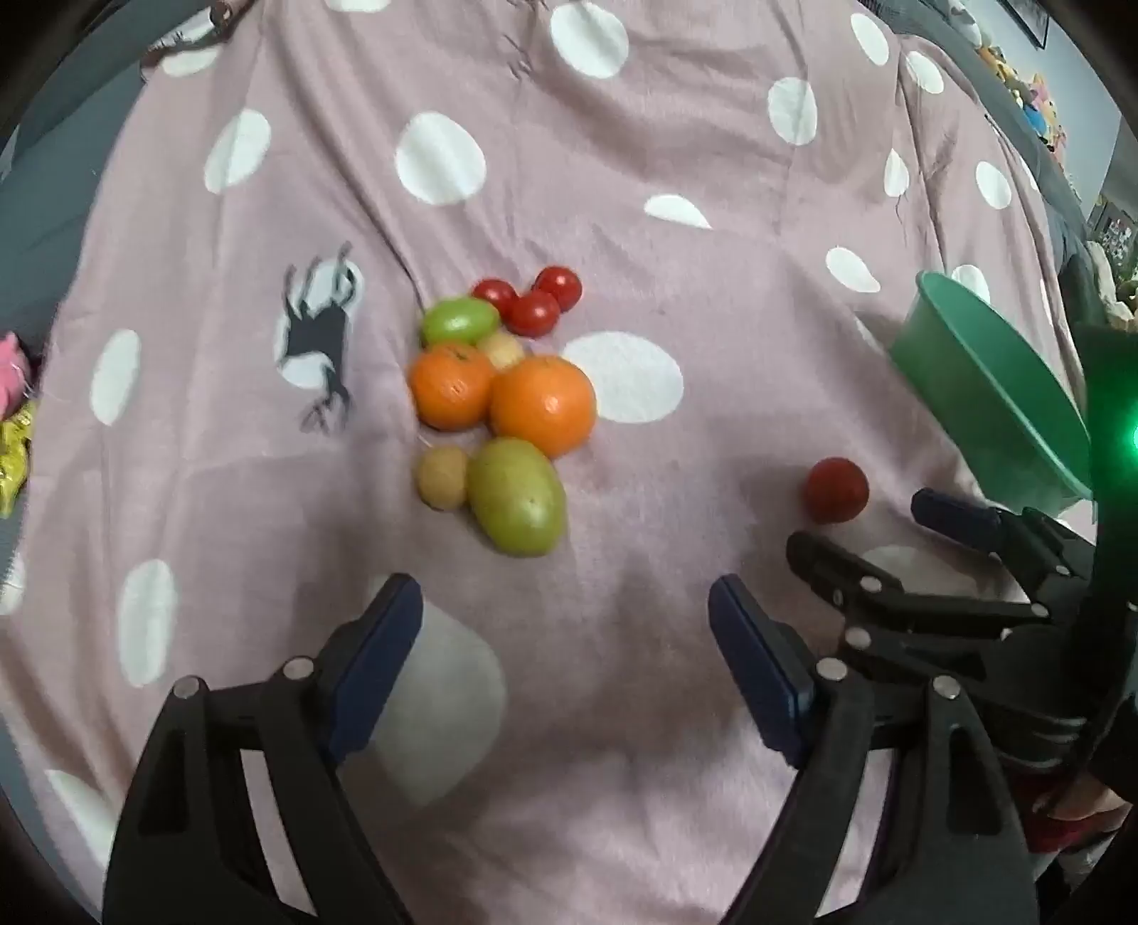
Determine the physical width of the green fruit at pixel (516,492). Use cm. About 3.9 centimetres.
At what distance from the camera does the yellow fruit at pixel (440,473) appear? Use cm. About 17.5 centimetres.
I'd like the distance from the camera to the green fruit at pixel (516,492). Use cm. About 16.4 centimetres.
